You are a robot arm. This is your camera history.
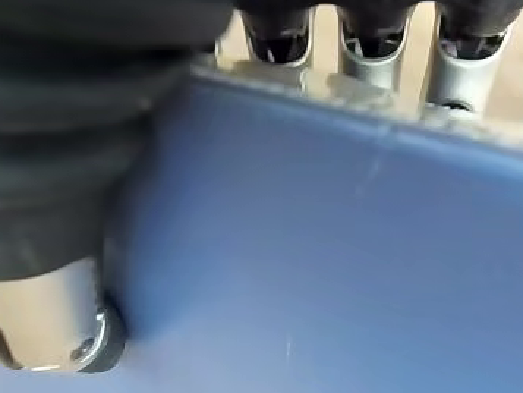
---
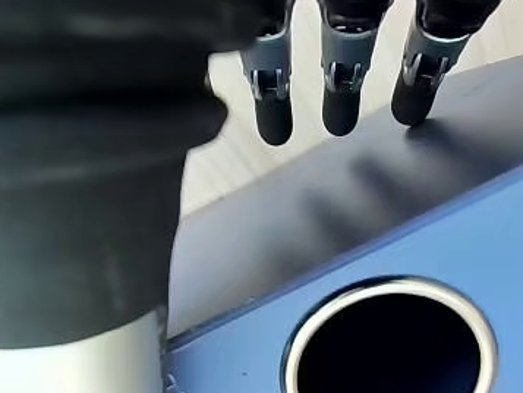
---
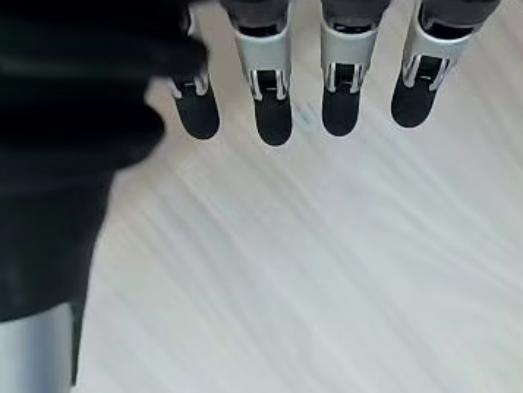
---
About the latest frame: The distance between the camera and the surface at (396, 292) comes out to 30.7 cm.
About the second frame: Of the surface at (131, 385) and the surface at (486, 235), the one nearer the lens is the surface at (131, 385).
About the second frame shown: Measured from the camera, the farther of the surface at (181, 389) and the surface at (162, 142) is the surface at (181, 389).
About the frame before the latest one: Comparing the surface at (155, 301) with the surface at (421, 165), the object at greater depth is the surface at (421, 165).
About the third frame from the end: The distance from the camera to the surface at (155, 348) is 10.8 cm.
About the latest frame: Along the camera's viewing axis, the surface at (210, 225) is 29.9 cm out.
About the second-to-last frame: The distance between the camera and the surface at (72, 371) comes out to 6.1 cm.
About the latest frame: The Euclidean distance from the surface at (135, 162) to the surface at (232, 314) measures 25.3 cm.
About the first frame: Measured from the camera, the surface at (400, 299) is 7.6 cm away.
